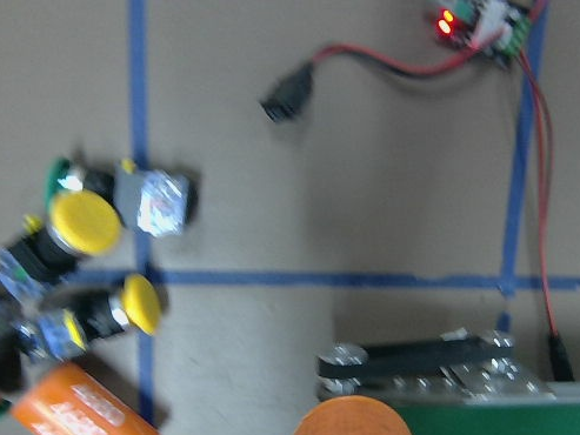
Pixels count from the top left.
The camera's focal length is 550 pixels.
Thinking about their actual sizes, which is smaller, the yellow button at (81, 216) or the orange cylinder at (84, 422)?
The yellow button.
To be centred horizontally in the shot, must the yellow button move to the right or to the left?
Right.
In the image, should the yellow button move up or down to reach the orange cylinder?
Down.
